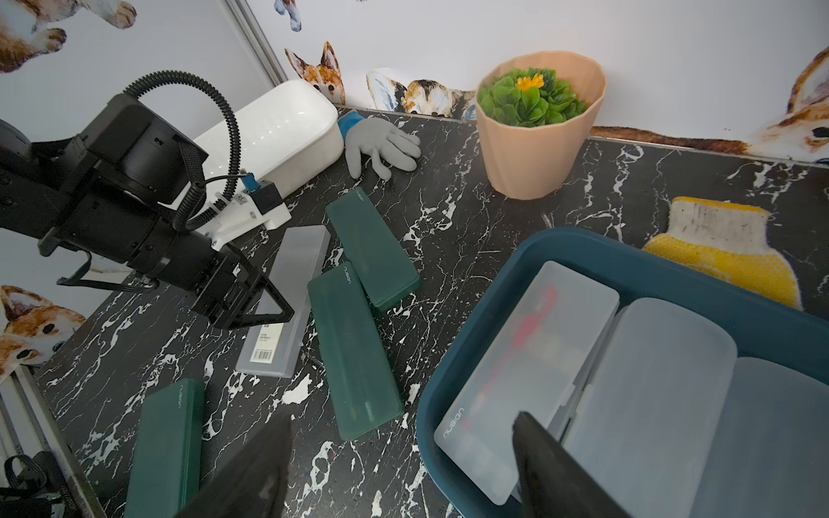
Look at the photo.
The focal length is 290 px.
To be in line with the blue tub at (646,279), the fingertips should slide twenty-two centimetres right.
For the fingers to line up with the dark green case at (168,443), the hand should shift twenty-eight centimetres left.
